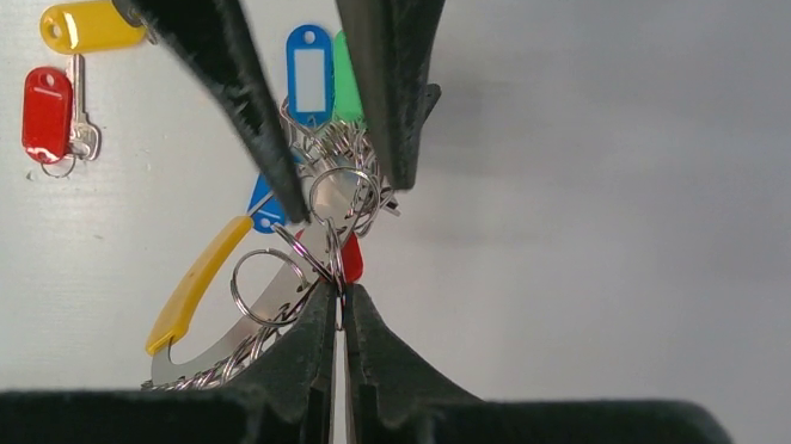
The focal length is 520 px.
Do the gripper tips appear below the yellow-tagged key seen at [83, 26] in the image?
Yes
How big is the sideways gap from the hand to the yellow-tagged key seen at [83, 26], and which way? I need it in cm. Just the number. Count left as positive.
+12
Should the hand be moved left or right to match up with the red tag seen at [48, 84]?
left
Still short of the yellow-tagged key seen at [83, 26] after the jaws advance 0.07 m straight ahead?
Yes
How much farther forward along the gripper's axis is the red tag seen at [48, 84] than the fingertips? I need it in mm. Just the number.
135
